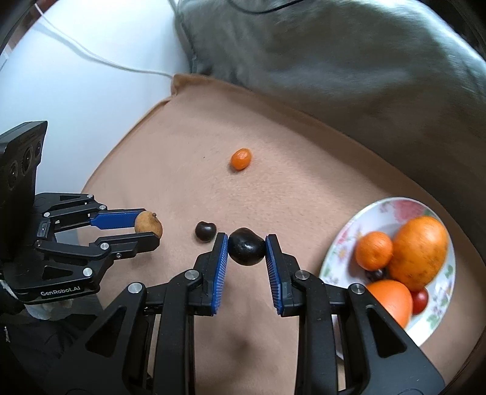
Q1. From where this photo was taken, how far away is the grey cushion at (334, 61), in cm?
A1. Roughly 13.5 cm.

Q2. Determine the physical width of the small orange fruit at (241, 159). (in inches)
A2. Roughly 1.3 in.

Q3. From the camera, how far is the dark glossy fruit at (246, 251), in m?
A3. Roughly 0.110 m.

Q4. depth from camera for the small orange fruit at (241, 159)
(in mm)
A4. Roughly 231 mm.

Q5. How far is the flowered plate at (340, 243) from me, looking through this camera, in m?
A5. Roughly 0.152 m.

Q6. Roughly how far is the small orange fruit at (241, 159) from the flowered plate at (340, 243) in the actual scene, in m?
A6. Roughly 0.150 m.

